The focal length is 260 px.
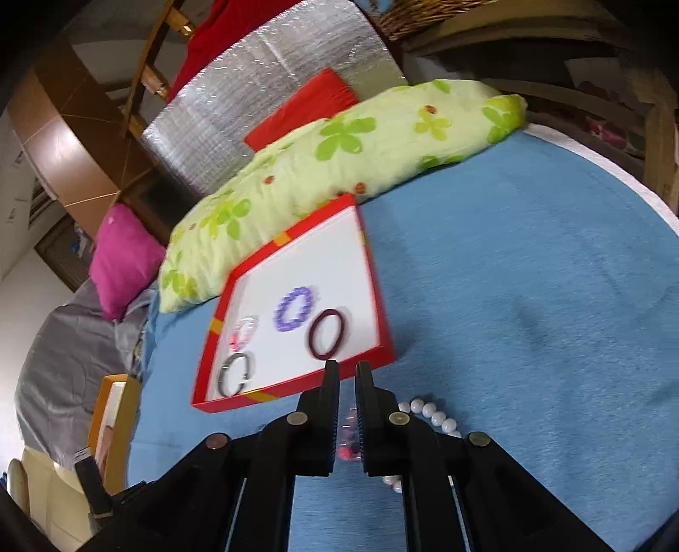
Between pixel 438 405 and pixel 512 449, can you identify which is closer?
pixel 512 449

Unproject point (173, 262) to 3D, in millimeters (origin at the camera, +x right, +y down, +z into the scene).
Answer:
(-388, -84, 498)

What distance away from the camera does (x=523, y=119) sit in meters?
0.300

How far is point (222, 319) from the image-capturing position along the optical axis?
1.292 feet

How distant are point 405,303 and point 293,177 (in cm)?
26.0

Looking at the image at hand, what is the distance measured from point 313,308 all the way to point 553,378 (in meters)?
0.245

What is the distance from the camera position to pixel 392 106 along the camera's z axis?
316 mm

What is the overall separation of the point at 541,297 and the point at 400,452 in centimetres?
17.5

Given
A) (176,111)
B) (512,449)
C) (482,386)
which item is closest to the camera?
(512,449)

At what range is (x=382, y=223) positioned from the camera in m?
0.333

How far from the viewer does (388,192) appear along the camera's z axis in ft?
1.218

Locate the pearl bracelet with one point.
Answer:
[429,412]

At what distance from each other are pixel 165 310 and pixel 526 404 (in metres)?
0.662

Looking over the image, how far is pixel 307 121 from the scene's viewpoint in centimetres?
70.6

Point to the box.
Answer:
(296, 314)

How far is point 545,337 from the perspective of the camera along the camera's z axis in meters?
0.145

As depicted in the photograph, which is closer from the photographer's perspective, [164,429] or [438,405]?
[438,405]

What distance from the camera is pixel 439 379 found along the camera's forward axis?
0.176 meters

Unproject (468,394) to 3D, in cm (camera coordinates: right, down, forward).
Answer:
(8.6, 6.5, 15.7)
